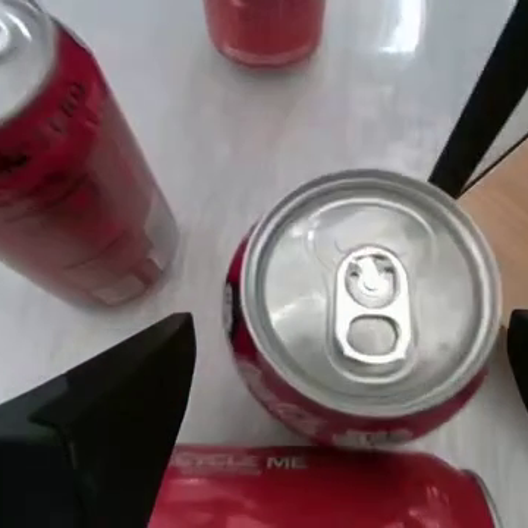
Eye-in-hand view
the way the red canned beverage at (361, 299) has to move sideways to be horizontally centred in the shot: left.
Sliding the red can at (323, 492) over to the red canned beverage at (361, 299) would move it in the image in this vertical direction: up.
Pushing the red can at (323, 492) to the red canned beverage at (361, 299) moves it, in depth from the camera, closer
